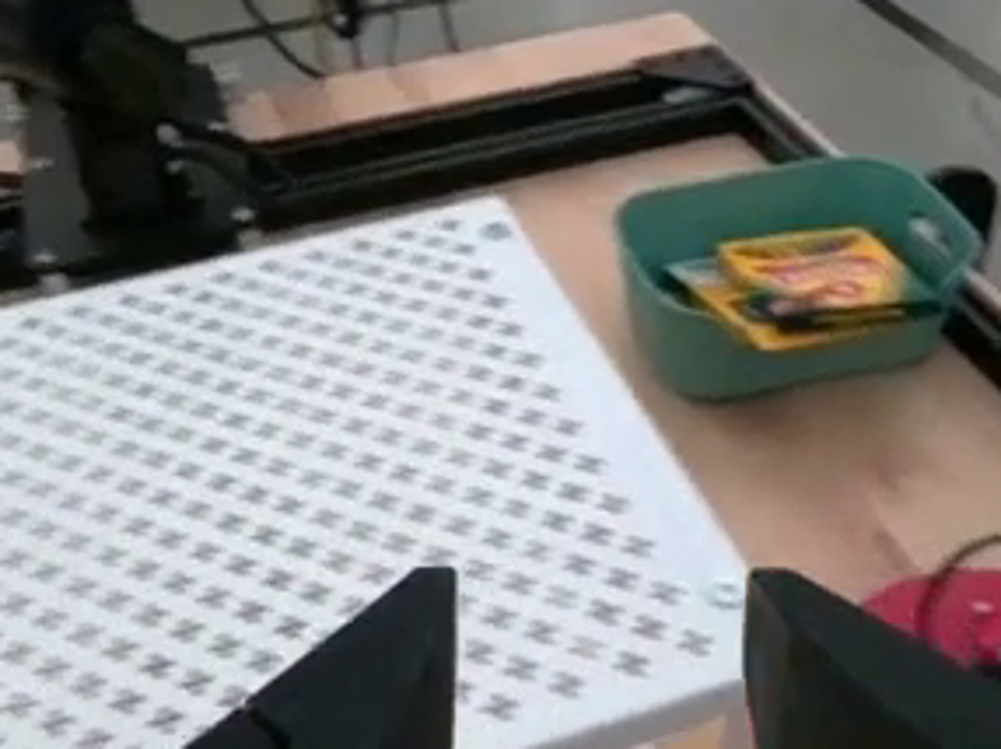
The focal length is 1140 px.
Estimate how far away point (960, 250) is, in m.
0.526
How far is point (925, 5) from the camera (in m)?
2.970
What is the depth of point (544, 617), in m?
0.273
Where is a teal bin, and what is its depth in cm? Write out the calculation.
Pixel: (824, 190)
Endpoints: (632, 306), (979, 240)
Size in the image = sqrt((979 - 632)^2 + (306 - 240)^2) = 353 px
Actual size ≈ 16.5 cm
Depth = focal length * actual size / size in the image = 1140 * 16.5 / 353 = 53.3 cm
